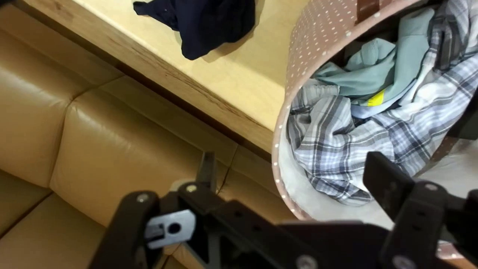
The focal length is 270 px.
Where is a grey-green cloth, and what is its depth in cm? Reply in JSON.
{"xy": [382, 67], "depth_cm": 39.0}
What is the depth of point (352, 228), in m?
0.094
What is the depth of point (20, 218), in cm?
103.3
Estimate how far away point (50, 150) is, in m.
1.016
